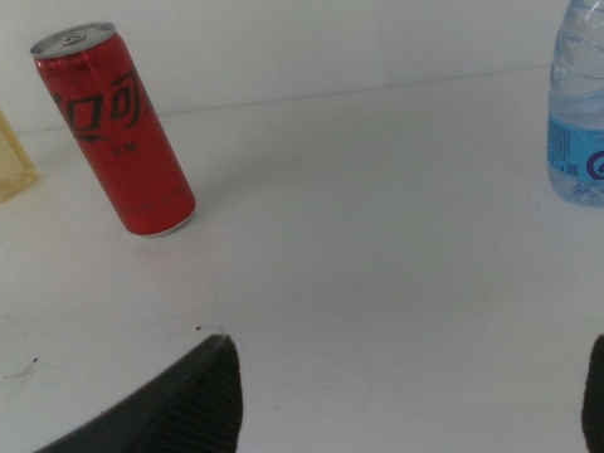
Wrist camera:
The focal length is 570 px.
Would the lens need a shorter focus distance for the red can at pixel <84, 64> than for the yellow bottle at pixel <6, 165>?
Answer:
yes
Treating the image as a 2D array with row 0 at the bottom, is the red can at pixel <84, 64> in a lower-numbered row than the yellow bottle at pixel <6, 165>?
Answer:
no
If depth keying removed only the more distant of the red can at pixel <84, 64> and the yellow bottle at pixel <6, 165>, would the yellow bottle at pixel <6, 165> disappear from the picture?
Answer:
yes
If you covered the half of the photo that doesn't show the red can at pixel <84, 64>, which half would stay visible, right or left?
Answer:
left
